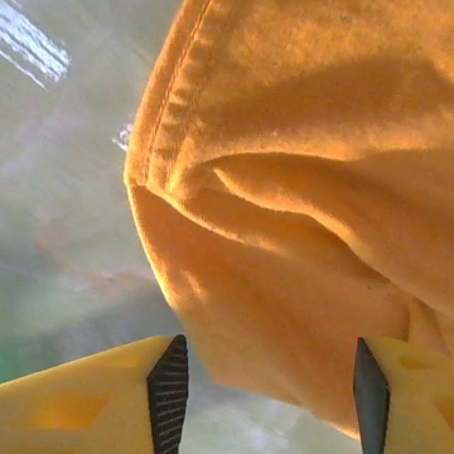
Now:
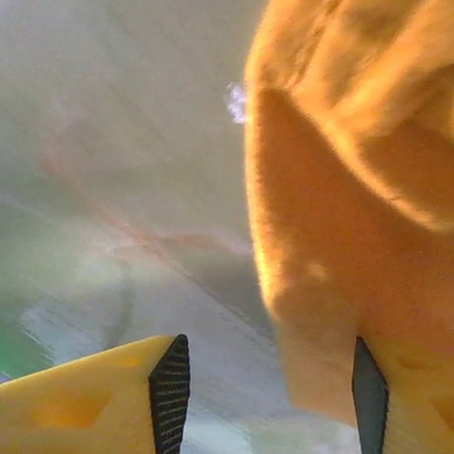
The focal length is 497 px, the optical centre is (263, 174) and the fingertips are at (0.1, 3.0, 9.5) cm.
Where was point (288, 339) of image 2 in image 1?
[195, 329]
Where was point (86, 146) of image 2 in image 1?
[58, 231]
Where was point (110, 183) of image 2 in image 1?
[73, 249]
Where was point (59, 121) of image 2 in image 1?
[43, 220]
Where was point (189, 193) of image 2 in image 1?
[115, 247]
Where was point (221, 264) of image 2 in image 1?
[142, 287]
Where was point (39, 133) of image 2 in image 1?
[33, 227]
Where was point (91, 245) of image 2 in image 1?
[68, 290]
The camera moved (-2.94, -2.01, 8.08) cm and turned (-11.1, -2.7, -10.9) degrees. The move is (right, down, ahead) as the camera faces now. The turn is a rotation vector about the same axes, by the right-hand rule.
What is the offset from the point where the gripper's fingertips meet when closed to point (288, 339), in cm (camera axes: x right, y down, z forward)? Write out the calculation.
Match in image 1: (195, 329)
Lens distortion: small
With the camera's turn undone = (195, 329) rotated by (11.1, 2.7, 10.9) degrees = (203, 216)
Shift in y = 216 − 339 = -123 px
Pixels from centre = 216 − 174 = 42 px
Depth = (focal length × move down − pixels from centre × move ahead) / shift = (497 × (-2.01) − 42 × 8.08) / (-123) = (-998.97 − 339.36) / (-123) = -1338.33 / (-123) = 10.9 cm
Right of the camera = (x − centre x) × depth / focal length = (288 − 263) × 10.9 / 497 = 0.5 cm
Down from the camera = (y − centre y) × depth / focal length = (339 − 174) × 10.9 / 497 = 3.6 cm
Offset = (right, down, depth) − fingertips = (0.5, 3.6, 10.9) − (0.1, 3.0, 9.5) = (0.4, 0.6, 1.4) cm
Between the fingers? maybe
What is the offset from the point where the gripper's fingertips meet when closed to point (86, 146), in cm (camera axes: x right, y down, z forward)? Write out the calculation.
Match in image 1: (58, 231)
Lens distortion: small
With the camera's turn undone = (58, 231) rotated by (11.1, 2.7, 10.9) degrees = (86, 98)
Shift in y = 98 − 146 = -48 px
Pixels from centre = 98 − 174 = -76 px
Depth = (focal length × move down − pixels from centre × move ahead) / shift = (497 × (-2.01) − (-76) × 8.08) / (-48) = (-998.97 − (-614.08)) / (-48) = -384.89 / (-48) = 8.0 cm
Right of the camera = (x − centre x) × depth / focal length = (86 − 263) × 8.0 / 497 = -2.8 cm
Down from the camera = (y − centre y) × depth / focal length = (146 − 174) × 8.0 / 497 = -0.5 cm
Offset = (right, down, depth) − fingertips = (-2.8, -0.5, 8.0) − (0.1, 3.0, 9.5) = (-2.9, -3.5, -1.5) cm
Between the fingers? no
